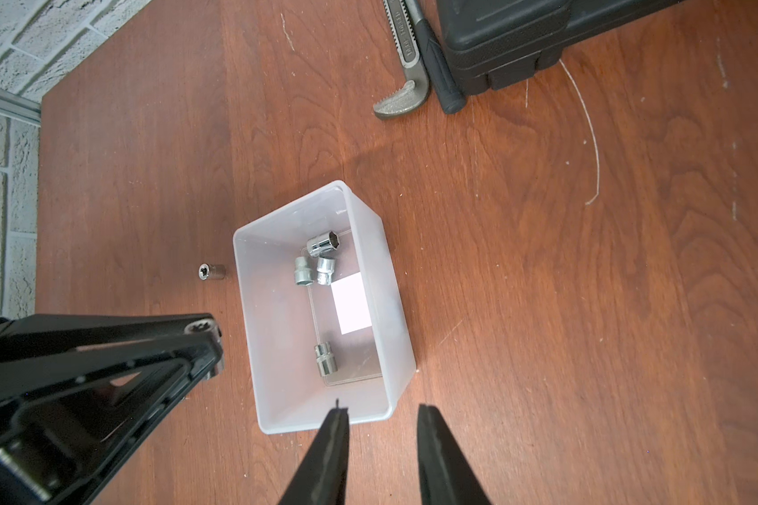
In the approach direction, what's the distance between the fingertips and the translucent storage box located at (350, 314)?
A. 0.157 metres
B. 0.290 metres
A.
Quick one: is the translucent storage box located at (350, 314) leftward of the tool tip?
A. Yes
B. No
A.
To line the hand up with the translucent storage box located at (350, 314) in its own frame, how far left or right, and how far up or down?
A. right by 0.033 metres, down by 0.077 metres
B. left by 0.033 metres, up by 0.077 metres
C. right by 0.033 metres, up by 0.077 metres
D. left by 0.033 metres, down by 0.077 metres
D.
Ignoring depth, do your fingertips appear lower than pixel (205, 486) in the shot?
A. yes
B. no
B.
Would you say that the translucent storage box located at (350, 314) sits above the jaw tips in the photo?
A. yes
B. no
A.
